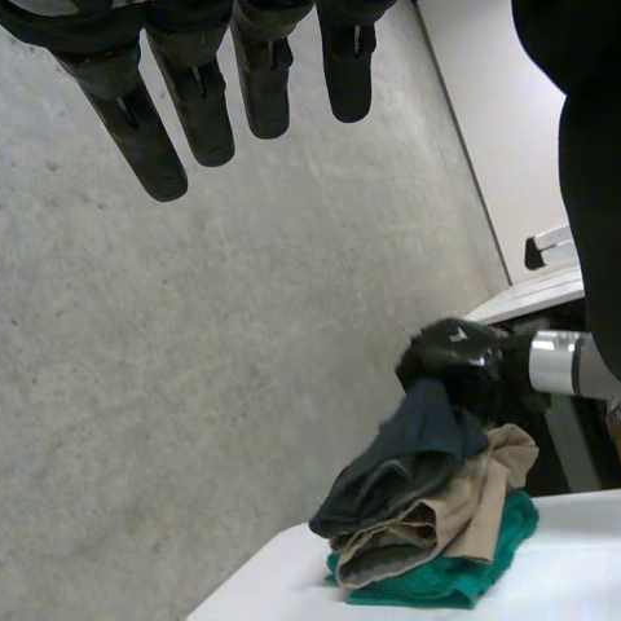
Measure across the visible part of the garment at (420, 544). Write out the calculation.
Actual size ≈ 23.5 cm
Edges: (357, 588), (528, 470)
Apparent size = sqrt((528 - 357)^2 + (588 - 470)^2) = 208 px
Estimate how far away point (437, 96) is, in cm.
252.5
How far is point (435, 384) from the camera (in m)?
0.55
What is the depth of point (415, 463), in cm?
51.1
